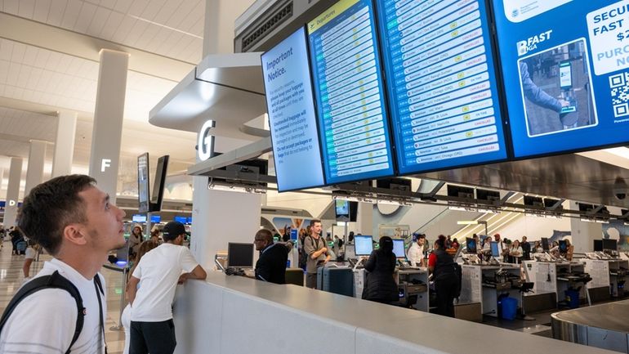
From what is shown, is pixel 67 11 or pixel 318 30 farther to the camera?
pixel 67 11

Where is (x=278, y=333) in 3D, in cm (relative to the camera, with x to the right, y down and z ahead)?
(-17, 77, 202)

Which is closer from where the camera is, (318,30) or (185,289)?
(318,30)

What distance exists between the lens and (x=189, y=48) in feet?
32.7

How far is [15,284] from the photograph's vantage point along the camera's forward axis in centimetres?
1005

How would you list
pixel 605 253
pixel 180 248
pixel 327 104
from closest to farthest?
pixel 327 104 → pixel 180 248 → pixel 605 253

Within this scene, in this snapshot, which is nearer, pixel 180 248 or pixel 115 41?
pixel 180 248

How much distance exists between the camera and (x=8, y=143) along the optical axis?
21828 mm

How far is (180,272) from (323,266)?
212 inches

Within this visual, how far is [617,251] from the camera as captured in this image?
13719 mm

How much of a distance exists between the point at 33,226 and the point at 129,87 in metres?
13.0

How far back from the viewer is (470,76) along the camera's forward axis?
62.8 inches

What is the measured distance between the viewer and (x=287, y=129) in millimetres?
2625

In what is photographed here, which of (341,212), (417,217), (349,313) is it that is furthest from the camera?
(417,217)

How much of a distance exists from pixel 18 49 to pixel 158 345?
10442 mm

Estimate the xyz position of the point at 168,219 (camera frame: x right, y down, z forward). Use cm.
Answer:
(-963, 281, 2717)

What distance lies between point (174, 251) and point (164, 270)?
6.6 inches

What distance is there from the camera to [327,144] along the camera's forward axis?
92.5 inches

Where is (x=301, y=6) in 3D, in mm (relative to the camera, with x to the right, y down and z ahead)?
(-84, -1054, 2551)

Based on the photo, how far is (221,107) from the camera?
3.62 metres

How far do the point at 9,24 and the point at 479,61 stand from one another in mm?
10449

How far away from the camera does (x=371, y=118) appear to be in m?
2.08

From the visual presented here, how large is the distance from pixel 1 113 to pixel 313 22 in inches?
718
